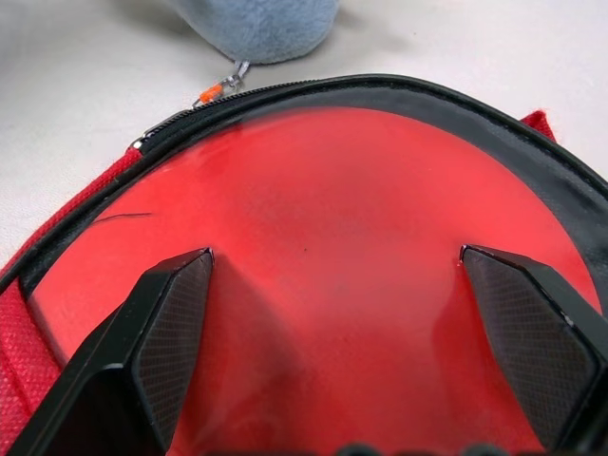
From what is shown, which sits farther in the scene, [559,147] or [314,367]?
[559,147]

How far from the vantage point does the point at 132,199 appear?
0.363 feet

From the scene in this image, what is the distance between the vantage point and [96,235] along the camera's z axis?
104mm

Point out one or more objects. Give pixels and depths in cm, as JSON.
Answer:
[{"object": "table tennis paddle", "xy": [361, 285], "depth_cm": 10.3}]

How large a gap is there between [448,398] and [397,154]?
2.95 inches

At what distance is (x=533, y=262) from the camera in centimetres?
7.9

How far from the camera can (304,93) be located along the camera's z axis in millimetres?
137

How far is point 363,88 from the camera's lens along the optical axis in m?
0.143

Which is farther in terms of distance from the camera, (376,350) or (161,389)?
(376,350)

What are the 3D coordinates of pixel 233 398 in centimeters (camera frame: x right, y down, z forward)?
(-1.6, 4.0, 8.8)

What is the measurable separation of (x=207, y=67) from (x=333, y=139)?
0.257 feet

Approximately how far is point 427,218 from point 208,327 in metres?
0.071

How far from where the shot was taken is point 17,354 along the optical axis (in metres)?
0.085

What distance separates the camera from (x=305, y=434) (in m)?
0.086

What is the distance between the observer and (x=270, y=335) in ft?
0.314

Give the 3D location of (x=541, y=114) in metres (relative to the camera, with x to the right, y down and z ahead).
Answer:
(0.108, -0.051, 0.164)

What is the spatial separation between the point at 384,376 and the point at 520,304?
36mm
